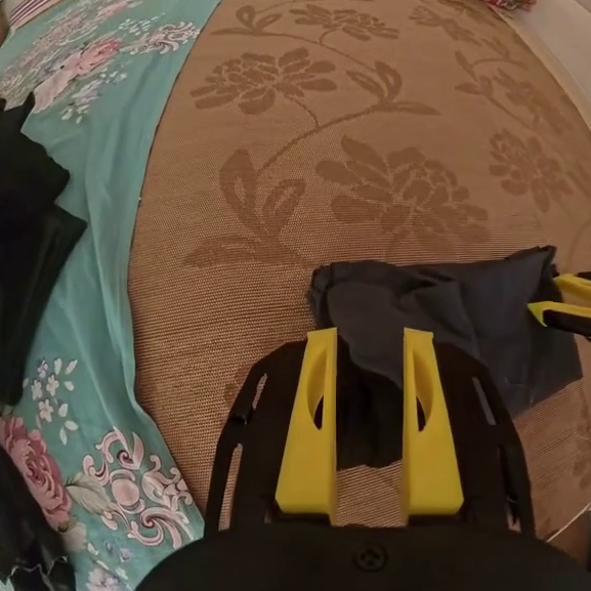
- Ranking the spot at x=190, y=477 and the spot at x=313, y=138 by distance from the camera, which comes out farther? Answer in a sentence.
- Between the spot at x=313, y=138 and the spot at x=190, y=477, the one that lies farther from the camera is the spot at x=313, y=138.
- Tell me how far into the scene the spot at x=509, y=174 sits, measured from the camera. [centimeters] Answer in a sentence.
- The spot at x=509, y=174 appears at a camera distance of 33.1 centimetres.
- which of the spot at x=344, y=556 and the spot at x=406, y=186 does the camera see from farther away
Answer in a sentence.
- In terms of distance to the camera, between the spot at x=344, y=556 and the spot at x=406, y=186 the larger belongs to the spot at x=406, y=186.
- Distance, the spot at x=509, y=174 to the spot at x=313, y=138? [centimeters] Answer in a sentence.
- The spot at x=313, y=138 lies at a distance from the spot at x=509, y=174 of about 28.7 centimetres.
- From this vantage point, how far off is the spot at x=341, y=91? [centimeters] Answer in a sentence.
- The distance between the camera and the spot at x=341, y=91 comes out to 35.6 centimetres.
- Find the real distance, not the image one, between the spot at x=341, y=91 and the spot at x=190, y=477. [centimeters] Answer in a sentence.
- The vector from the spot at x=341, y=91 to the spot at x=190, y=477 has a length of 48.5 centimetres.
